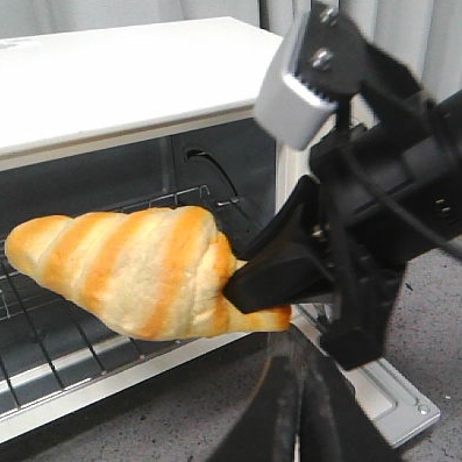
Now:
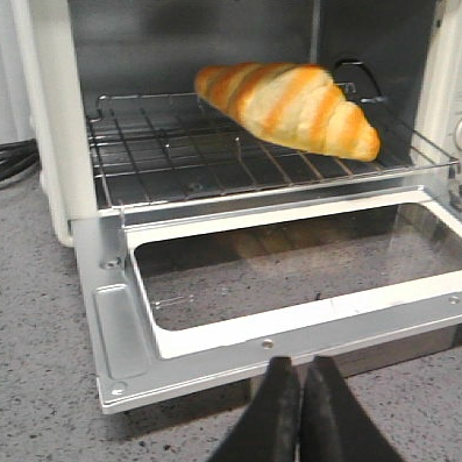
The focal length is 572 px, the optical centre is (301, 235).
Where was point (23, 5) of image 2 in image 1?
out of view
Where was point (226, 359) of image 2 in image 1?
out of view
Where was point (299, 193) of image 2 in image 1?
hidden
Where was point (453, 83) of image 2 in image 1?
hidden
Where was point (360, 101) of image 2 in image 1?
[216, 205]
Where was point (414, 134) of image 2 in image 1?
hidden
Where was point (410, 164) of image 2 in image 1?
hidden
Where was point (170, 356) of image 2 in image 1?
out of view
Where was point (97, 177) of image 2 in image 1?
out of view
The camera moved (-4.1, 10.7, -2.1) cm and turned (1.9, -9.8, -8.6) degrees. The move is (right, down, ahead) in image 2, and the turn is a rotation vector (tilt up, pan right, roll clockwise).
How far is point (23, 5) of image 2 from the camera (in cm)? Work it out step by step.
Match in image 1: out of view, so can't triangulate
Estimated depth ≈ 29.5 cm
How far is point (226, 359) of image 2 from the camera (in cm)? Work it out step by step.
Match in image 1: out of view, so can't triangulate
Estimated depth ≈ 29.2 cm
